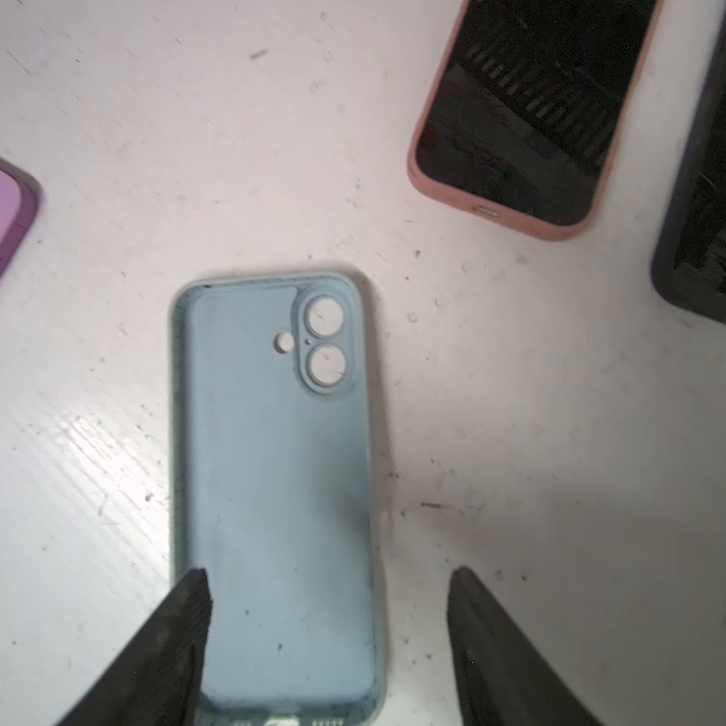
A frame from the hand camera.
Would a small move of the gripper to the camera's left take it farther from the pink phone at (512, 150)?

yes

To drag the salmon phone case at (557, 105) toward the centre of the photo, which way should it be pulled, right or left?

left

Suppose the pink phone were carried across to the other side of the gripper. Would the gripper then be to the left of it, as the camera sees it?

no

